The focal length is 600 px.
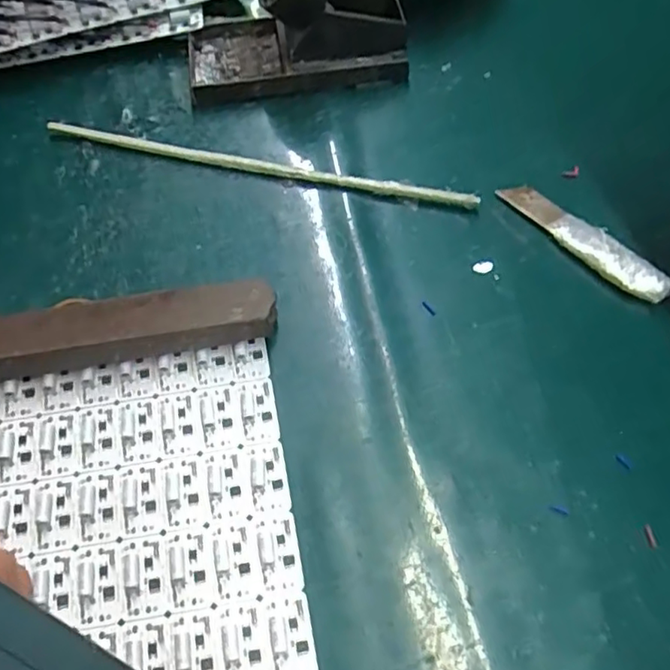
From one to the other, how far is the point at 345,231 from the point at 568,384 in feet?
0.487

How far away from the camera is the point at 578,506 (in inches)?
10.90

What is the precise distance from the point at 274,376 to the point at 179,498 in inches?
3.06

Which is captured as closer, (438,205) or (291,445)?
(291,445)

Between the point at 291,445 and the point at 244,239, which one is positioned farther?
the point at 244,239

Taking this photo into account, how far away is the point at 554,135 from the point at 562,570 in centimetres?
26.7

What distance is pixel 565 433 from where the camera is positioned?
0.966ft

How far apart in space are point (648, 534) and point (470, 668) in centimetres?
9.9

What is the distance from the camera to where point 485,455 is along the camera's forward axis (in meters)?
0.289

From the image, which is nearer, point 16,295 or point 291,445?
point 291,445

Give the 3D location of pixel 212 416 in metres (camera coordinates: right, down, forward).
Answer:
(-0.061, 0.041, 0.295)

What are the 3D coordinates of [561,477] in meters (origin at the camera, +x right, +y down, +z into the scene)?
(0.105, 0.066, 0.284)

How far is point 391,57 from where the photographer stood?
0.415m

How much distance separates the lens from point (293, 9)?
1.287 ft

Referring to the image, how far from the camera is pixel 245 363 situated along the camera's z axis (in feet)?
1.022

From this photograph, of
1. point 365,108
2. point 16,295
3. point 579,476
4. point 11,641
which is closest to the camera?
point 11,641

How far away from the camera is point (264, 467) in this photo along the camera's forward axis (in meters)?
0.283

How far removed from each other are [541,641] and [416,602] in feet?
0.172

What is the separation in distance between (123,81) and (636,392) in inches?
15.14

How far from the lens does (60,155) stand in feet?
1.288

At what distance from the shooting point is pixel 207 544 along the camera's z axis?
265 mm

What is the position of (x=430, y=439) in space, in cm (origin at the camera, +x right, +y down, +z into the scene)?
(4.6, 5.0, 29.2)

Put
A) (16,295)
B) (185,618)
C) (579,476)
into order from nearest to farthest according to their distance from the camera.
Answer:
(185,618) < (579,476) < (16,295)
